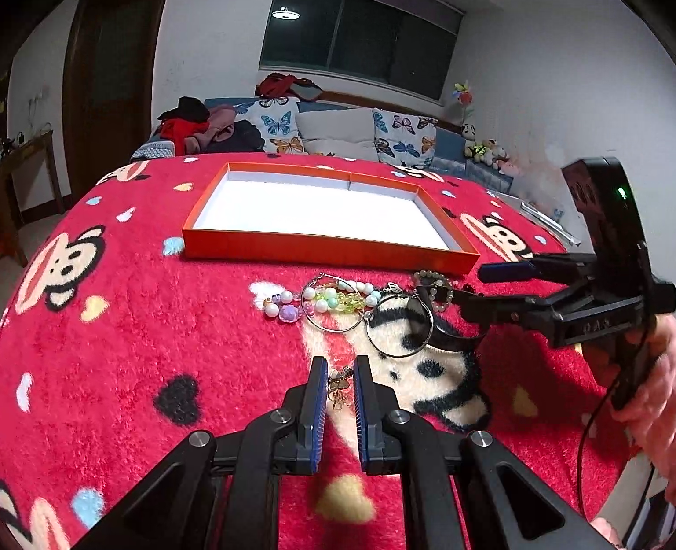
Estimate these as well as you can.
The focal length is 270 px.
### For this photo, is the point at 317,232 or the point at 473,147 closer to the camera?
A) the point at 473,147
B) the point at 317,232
B

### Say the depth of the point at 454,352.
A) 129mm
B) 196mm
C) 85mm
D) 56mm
B

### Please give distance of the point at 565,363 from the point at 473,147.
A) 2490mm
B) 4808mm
A

